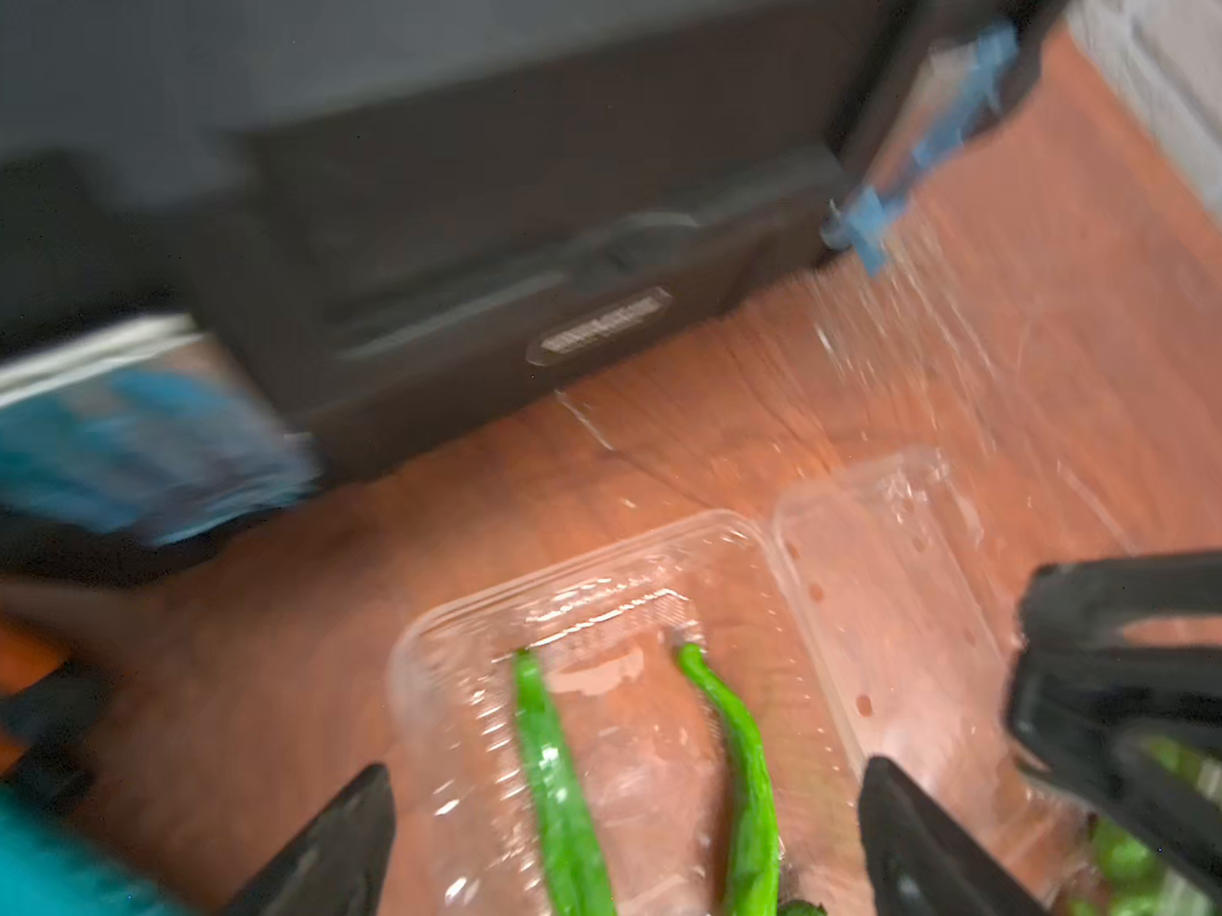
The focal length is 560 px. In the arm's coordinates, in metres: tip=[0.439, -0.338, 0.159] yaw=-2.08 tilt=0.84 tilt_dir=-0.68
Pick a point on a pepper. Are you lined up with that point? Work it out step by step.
Pepper: at (569, 845)
Going straight down, the gripper lands at: (571, 721)
Gap right in the picture ≈ -0.001 m
Gap up in the picture ≈ -0.038 m
Picture right, in the arm's axes = (cos(yaw), sin(yaw)) = (cos(-2.08), sin(-2.08)) = (-0.487, -0.873)
Picture up, in the arm's axes = (-sin(yaw), cos(yaw)) = (0.873, -0.487)
Move = gap right × picture right + gap up × picture up = -0.001 × (-0.487, -0.873) + (-0.038) × (0.873, -0.487) = (-0.033, 0.019) m
Goal = tip + move = (0.439, -0.338) + (-0.033, 0.019) = (0.406, -0.319) m
Distance to move = √((-0.033)² + 0.019²) = 0.038 m
Lined up (within 0.02 m)? 0.038 ≥ 0.02, so no
